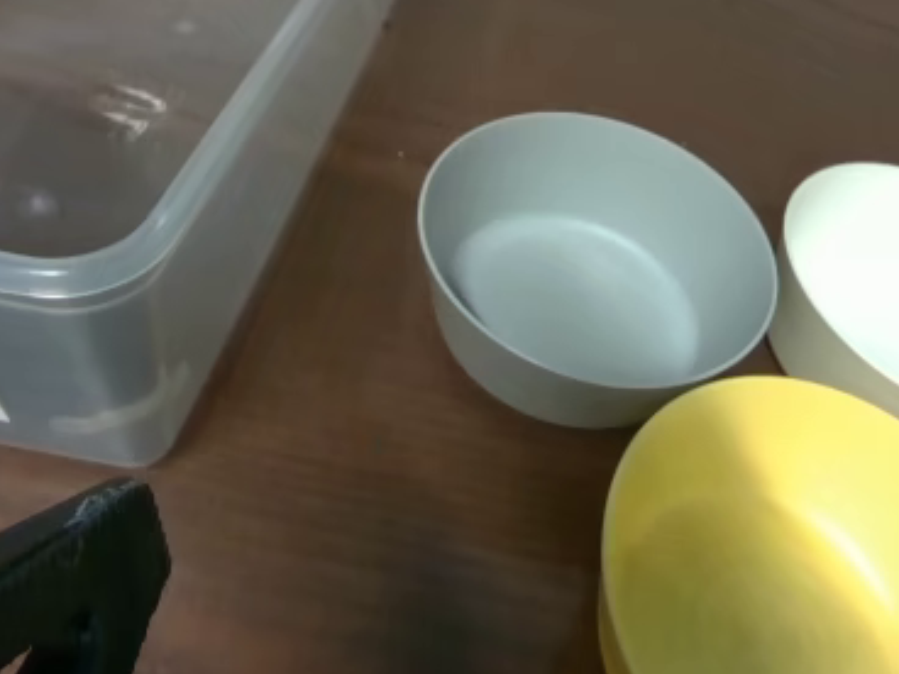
> Compute the lateral displacement of the container at pixel x=74, y=8 from the center of the fingertips.
8.4 in left.
> Compute the lateral displacement of the yellow bowl at pixel x=778, y=484 from the center of the fingertips.
3.1 in right.
> How far forward along the approach axis does the yellow bowl at pixel x=778, y=484 sit relative to the gripper's fingertips?
5.0 in.
> how far forward must the claw go to be level with the container at pixel x=74, y=8
12.2 in.
> Seen from my wrist camera, is the container at pixel x=74, y=8 above or below my line, and how far?
1.1 in up.
